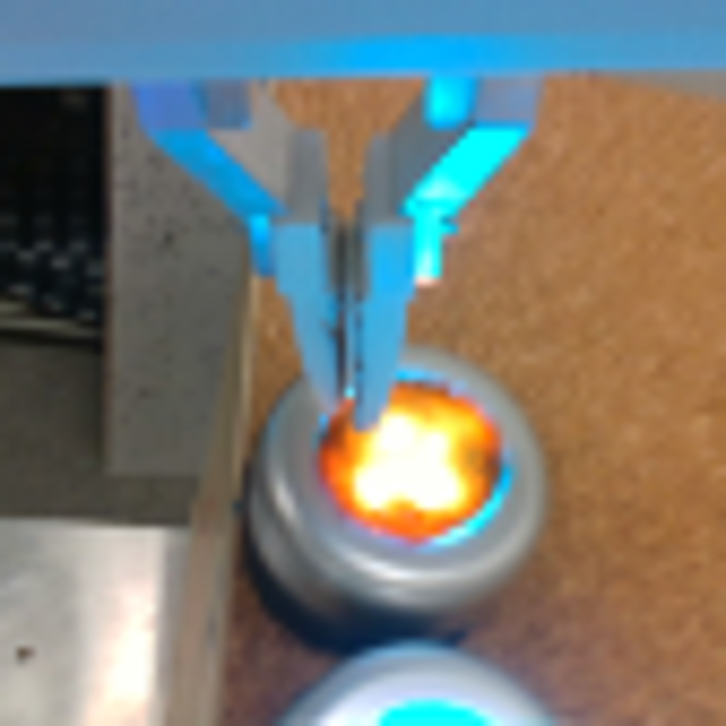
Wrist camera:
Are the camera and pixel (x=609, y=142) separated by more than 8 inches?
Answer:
Yes.
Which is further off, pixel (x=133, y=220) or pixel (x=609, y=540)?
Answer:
Pixel (x=133, y=220).
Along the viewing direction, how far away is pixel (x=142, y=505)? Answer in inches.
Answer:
65.4 inches.
